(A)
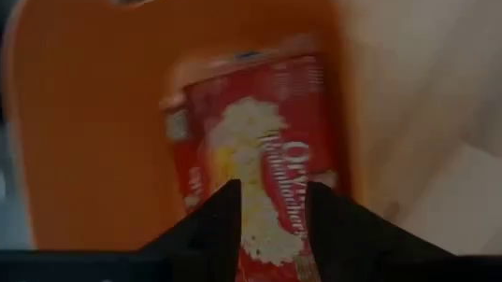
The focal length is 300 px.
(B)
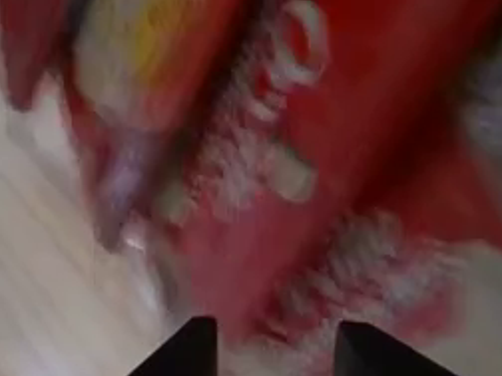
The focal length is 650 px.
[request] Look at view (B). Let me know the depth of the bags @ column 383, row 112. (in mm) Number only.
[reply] 104
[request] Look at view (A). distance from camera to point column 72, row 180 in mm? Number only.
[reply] 201
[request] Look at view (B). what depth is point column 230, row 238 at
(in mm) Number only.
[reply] 137
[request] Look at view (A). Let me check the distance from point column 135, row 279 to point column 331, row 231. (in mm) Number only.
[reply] 59
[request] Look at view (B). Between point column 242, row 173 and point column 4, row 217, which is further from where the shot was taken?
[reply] point column 4, row 217
